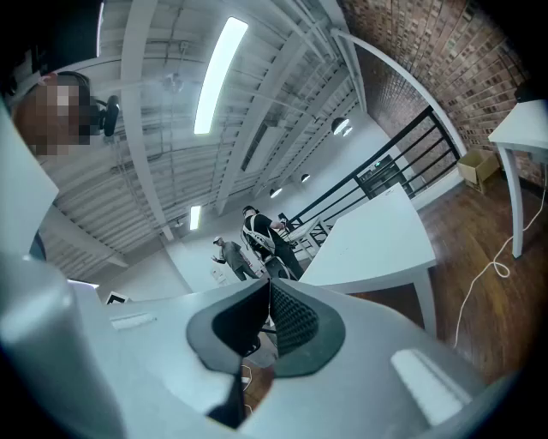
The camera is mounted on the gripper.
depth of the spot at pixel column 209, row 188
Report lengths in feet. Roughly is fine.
Roughly 10 ft from the viewpoint.
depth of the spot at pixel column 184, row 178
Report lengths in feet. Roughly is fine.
Roughly 7 ft from the viewpoint.
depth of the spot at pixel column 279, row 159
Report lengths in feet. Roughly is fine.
Roughly 13 ft from the viewpoint.
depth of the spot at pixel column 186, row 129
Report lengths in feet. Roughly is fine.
Roughly 5 ft from the viewpoint.
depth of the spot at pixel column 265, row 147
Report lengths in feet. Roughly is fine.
Roughly 9 ft from the viewpoint.
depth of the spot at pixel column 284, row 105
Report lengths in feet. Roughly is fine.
Roughly 7 ft from the viewpoint.
